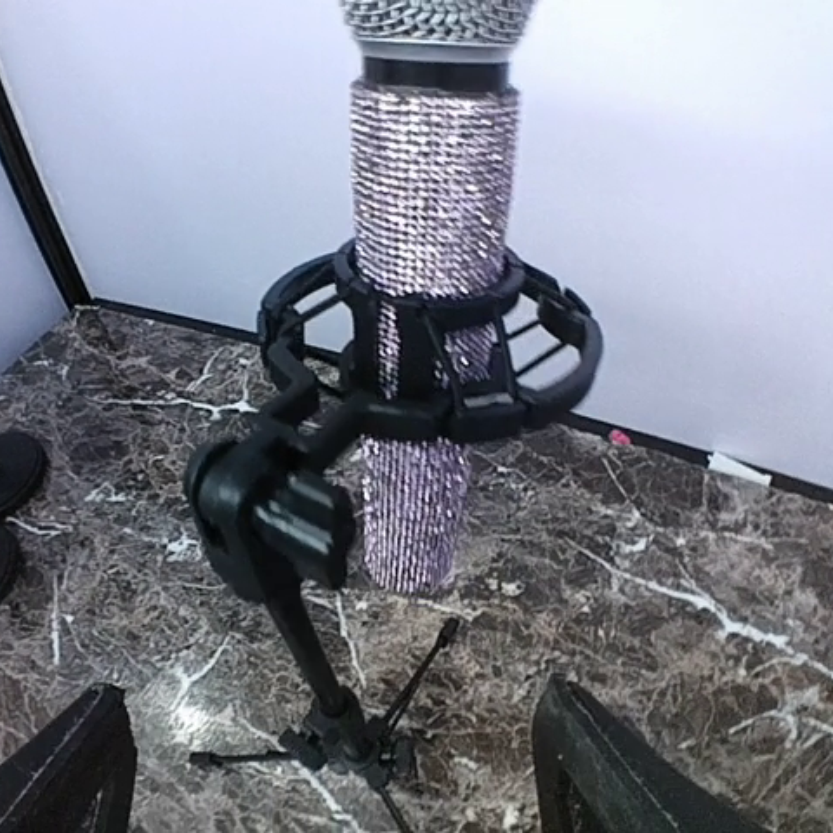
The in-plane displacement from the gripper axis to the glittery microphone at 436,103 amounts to 21 millimeters right and 99 millimeters up.
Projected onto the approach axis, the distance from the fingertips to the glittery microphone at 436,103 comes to 69 millimeters.
